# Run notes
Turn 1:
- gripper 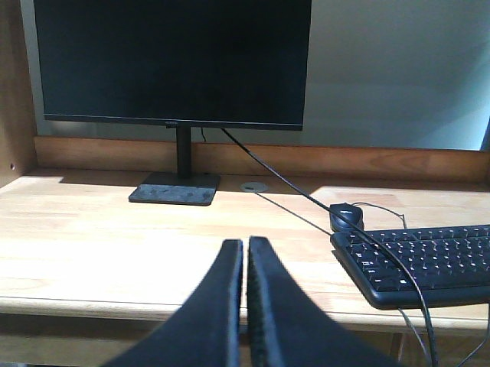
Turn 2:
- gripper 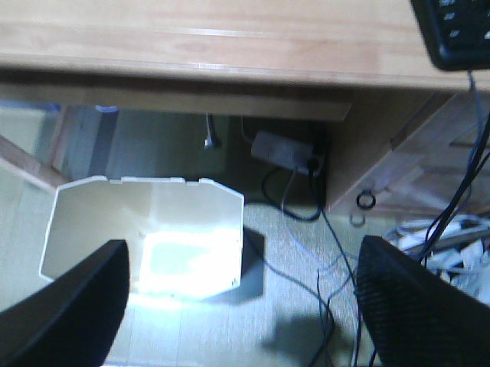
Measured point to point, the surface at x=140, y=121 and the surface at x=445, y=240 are 37.0 inches apart.
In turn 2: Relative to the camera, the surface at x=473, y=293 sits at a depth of 38.8 inches.
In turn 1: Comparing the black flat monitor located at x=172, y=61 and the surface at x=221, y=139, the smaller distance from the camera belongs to the black flat monitor located at x=172, y=61.
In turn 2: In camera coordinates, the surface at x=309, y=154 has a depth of 43.9 inches.
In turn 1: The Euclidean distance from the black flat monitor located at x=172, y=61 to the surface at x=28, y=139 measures 17.7 inches.
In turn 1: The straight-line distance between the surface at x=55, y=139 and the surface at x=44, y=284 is 21.4 inches.
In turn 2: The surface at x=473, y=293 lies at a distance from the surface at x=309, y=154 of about 21.7 inches.
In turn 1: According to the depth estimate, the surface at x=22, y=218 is 27.4 inches from the camera.
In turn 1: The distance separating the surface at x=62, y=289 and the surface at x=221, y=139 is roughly 21.4 inches.
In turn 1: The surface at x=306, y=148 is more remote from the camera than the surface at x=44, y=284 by 17.4 inches.
